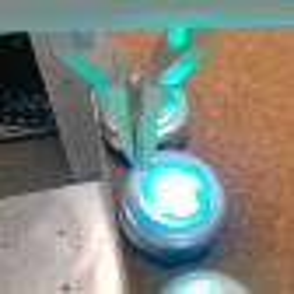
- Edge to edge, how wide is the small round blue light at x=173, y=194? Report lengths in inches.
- roughly 1.6 inches
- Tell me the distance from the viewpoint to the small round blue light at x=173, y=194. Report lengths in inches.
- roughly 8.6 inches
